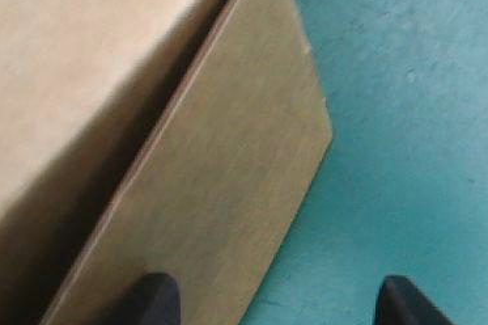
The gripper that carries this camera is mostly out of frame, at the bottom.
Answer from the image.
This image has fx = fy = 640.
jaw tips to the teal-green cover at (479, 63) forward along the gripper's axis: 15.3 cm
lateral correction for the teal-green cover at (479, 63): right: 8.3 cm
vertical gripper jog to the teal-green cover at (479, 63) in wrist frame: up: 1.4 cm
